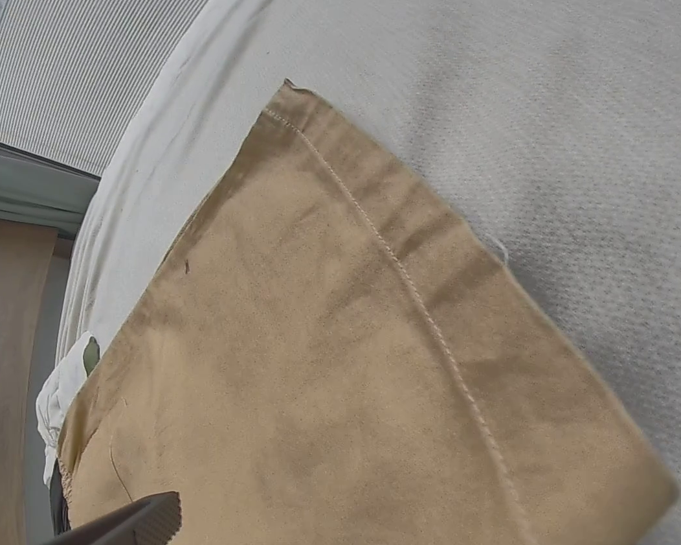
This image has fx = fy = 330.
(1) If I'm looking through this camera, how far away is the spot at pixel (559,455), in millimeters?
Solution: Approx. 60 millimeters
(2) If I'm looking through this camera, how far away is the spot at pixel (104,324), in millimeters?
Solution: Approx. 399 millimeters
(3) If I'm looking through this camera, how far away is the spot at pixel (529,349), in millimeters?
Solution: Approx. 73 millimeters
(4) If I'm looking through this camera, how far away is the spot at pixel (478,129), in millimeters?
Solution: Approx. 100 millimeters
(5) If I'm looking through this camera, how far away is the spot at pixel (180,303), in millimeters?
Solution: Approx. 189 millimeters
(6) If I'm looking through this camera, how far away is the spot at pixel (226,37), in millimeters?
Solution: Approx. 351 millimeters
